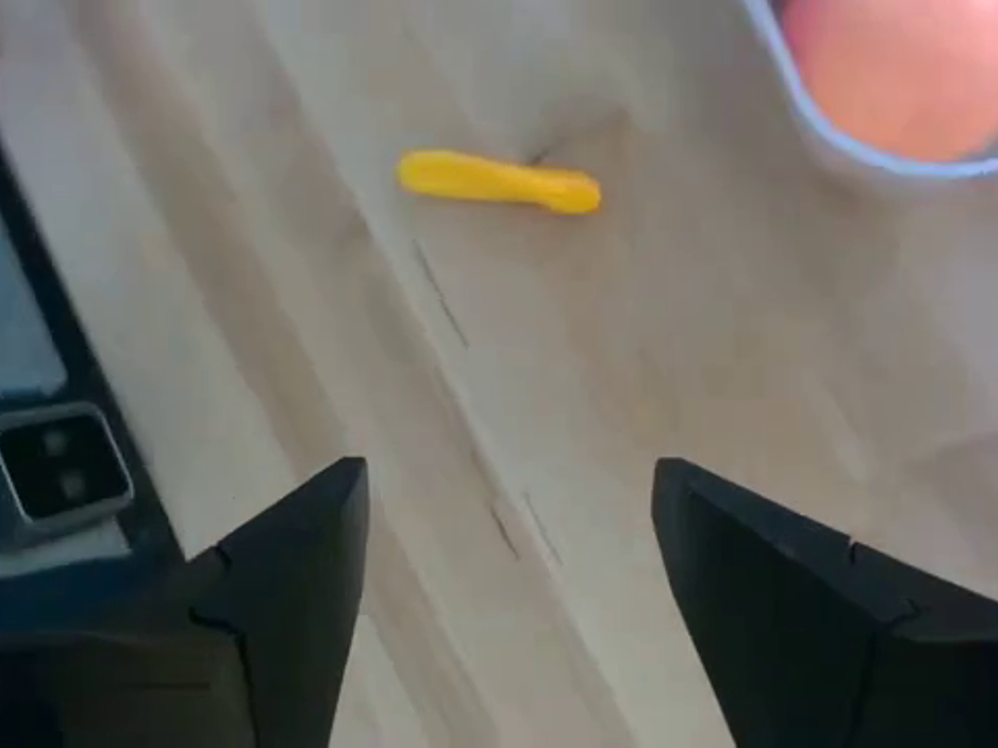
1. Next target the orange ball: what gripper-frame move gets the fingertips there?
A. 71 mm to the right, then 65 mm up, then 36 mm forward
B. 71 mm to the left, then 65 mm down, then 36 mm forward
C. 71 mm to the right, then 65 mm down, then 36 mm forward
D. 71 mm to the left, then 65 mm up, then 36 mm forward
A
